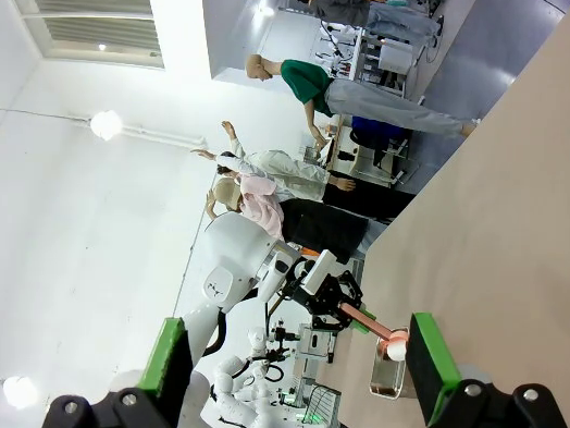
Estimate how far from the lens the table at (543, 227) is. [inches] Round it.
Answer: 16
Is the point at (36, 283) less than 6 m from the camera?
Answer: Yes.
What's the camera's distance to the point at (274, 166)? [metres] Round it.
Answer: 2.90
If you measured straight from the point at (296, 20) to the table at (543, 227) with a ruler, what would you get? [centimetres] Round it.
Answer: 544
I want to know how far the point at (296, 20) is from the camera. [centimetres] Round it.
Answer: 510
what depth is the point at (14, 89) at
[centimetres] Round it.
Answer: 340
